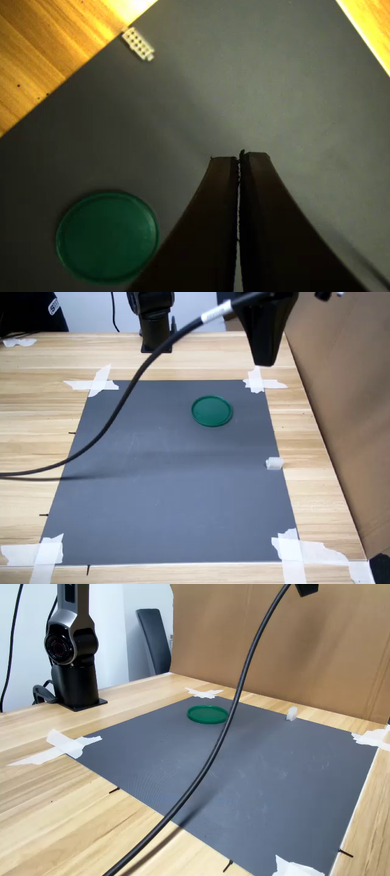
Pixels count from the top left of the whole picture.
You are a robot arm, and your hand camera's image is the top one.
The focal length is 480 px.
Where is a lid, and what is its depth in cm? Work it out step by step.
Pixel: (108, 236)
Edge pixels: (55, 237), (159, 237)
Span in the image = 159 - 55 = 104 px
Actual span ≈ 7.7 cm
Distance = focal length · actual span / span in the image = 480 · 7.7 / 104 = 35.5 cm
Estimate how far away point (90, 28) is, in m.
0.351
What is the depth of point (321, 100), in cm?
40.1
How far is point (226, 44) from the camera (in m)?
0.382
